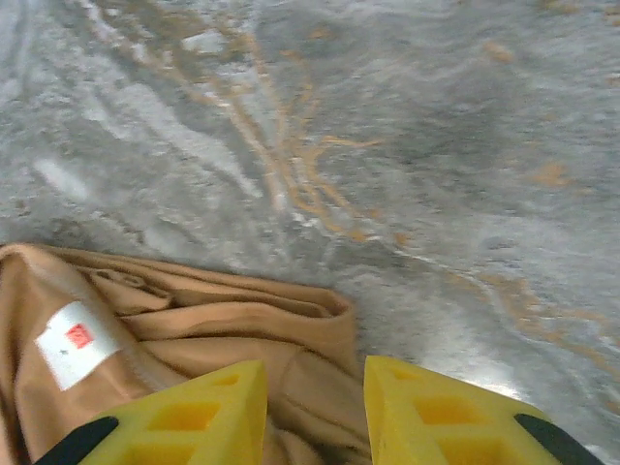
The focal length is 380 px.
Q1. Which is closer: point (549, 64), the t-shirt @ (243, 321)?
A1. point (549, 64)

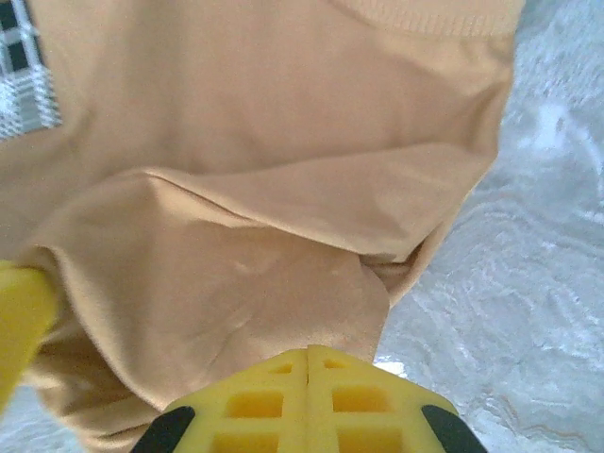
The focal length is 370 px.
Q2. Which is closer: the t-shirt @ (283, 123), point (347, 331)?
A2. point (347, 331)

